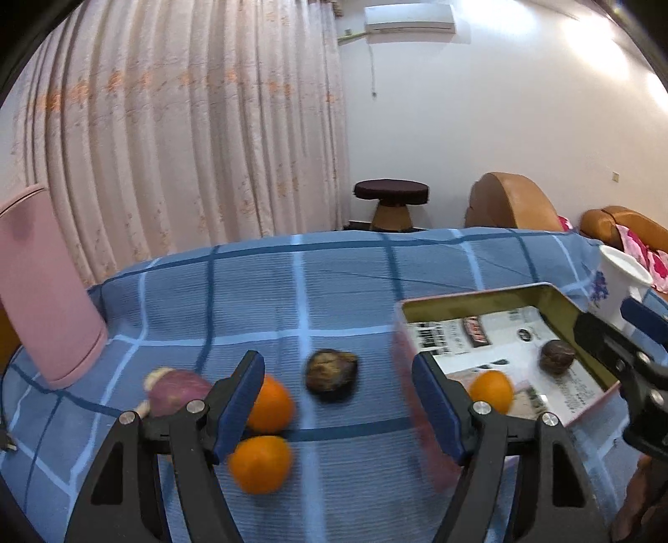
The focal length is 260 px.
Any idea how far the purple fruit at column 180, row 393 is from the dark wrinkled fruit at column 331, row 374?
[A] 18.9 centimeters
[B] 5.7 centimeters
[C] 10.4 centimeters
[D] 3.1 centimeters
[C]
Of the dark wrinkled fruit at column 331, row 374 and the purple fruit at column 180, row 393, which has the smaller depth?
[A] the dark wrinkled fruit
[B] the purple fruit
[B]
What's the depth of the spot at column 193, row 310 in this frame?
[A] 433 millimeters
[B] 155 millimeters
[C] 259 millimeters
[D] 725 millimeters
[C]
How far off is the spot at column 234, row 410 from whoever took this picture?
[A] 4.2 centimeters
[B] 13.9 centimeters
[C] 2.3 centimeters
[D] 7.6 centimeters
[D]
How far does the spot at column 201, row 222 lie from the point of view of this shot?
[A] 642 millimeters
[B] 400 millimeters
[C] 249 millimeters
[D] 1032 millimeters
[D]
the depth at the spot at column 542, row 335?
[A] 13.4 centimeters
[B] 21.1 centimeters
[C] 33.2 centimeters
[B]
